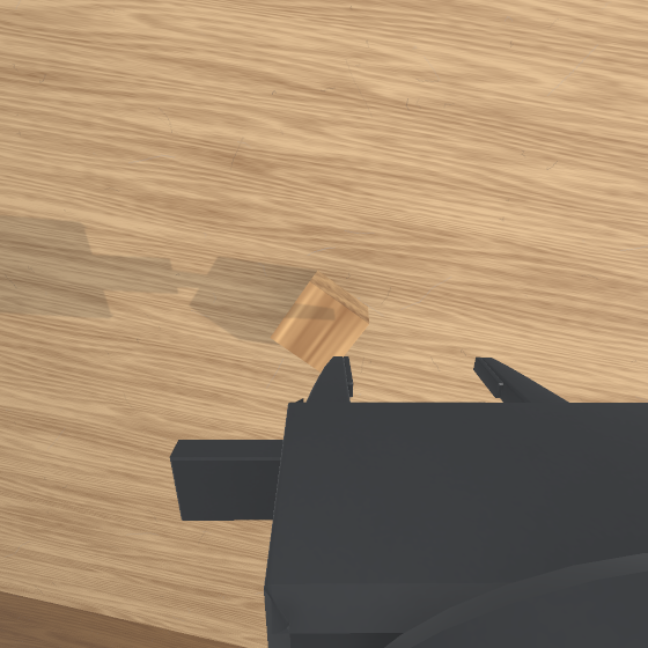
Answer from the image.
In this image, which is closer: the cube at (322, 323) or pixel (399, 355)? cube at (322, 323)
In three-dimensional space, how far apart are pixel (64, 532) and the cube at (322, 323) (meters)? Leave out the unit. 0.262
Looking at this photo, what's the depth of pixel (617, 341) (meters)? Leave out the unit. 0.190
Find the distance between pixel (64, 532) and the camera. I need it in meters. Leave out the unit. 0.267
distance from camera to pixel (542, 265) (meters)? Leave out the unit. 0.183
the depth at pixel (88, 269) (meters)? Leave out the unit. 0.206
